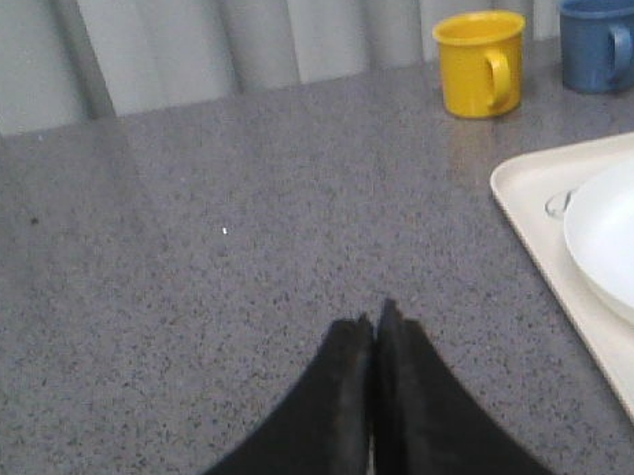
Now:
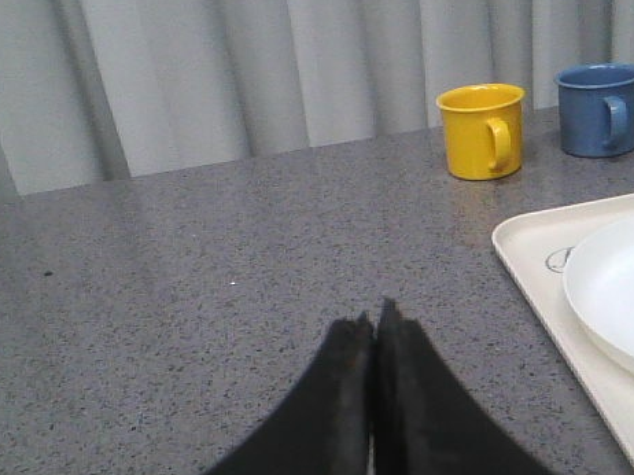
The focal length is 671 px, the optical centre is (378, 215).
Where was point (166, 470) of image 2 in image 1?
[161, 427]
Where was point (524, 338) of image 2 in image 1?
[523, 287]
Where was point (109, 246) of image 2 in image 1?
[95, 190]
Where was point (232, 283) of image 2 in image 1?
[224, 230]
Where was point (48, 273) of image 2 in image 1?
[35, 221]
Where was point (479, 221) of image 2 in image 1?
[477, 162]
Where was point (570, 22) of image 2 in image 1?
out of view
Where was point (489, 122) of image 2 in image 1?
[488, 56]
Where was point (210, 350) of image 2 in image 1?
[203, 302]
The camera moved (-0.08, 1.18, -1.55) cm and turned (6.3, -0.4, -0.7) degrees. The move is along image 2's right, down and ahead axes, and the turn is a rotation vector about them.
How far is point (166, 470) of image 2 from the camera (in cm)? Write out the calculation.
Match in image 1: (161, 427)
Lens distortion: small
With the camera's turn undone = (161, 427) rotated by (-6.3, 0.4, 0.7) degrees = (154, 508)
Parallax in y = 508 - 470 = 38 px
Pixels from centre = 508 - 215 = 293 px
Depth = (focal length * move down - pixels from centre * move ahead) / parallax = (671 * 1.18 - 293 * (-1.55)) / 38 = (791.78 - (-454.15)) / 38 = 1245.93 / 38 = 32.8 cm
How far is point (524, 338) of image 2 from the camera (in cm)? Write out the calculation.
Match in image 1: (523, 287)
Lens distortion: small
With the camera's turn undone = (523, 287) rotated by (-6.3, 0.4, 0.7) degrees = (529, 365)
Parallax in y = 365 - 338 = 27 px
Pixels from centre = 365 - 215 = 150 px
Depth = (focal length * move down - pixels from centre * move ahead) / parallax = (671 * 1.18 - 150 * (-1.55)) / 27 = (791.78 - (-232.5)) / 27 = 1024.28 / 27 = 37.9 cm
